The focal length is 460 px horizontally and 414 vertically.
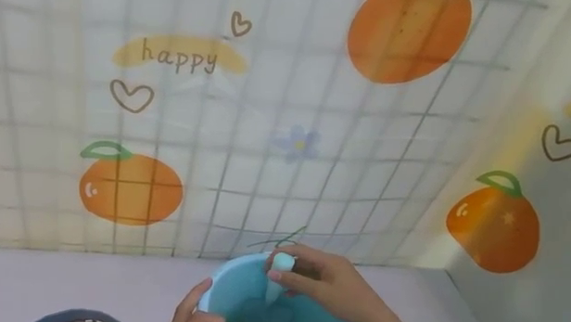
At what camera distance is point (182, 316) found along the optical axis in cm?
49.3

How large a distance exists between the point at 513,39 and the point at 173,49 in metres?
0.418

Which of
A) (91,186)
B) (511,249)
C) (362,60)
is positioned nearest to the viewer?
(362,60)

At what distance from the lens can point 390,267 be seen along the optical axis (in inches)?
37.05

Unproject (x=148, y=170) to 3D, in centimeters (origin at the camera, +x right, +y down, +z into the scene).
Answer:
(-19.9, 1.5, 64.9)

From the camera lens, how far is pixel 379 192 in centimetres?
76.1

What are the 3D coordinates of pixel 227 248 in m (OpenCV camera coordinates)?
(-0.101, 0.169, 0.793)

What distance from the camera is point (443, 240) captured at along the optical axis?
34.84 inches

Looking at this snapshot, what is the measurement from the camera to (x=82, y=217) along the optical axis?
692 mm

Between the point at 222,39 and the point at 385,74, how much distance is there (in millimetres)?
212

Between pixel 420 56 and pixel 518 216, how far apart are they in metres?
0.350

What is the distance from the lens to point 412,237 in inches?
34.86

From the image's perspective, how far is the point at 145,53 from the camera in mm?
536

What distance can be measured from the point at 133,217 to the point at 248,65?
33.3 centimetres

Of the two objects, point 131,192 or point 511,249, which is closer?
point 131,192

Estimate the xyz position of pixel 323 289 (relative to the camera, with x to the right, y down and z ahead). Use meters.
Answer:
(0.041, 0.161, 0.531)

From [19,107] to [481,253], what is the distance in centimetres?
77.8

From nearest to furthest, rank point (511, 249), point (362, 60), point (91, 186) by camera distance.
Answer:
point (362, 60)
point (91, 186)
point (511, 249)

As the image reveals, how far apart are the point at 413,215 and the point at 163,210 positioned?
42.8cm

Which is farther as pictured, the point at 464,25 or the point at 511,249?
the point at 511,249

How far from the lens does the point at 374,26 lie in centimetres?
56.4

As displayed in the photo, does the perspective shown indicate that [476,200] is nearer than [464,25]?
No

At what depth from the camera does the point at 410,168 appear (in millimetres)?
748
